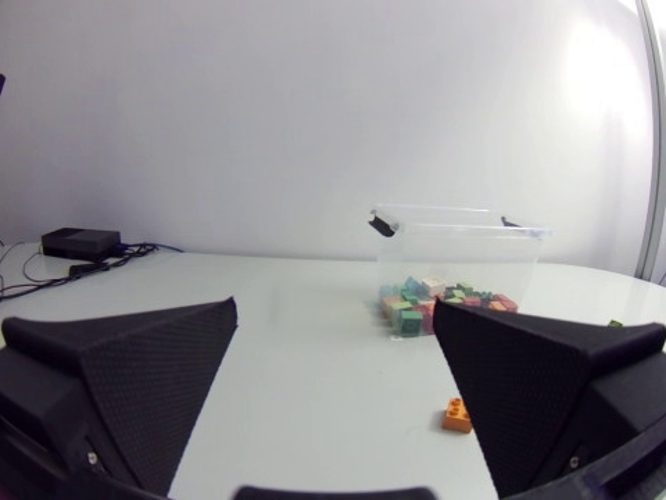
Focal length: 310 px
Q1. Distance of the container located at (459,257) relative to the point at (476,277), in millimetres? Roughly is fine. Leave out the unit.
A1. 52

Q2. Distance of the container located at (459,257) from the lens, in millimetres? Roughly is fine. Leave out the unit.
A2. 420

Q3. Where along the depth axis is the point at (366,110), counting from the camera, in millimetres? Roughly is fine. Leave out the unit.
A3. 724

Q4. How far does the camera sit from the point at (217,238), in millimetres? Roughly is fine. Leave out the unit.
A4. 792

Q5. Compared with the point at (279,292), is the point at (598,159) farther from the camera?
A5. yes

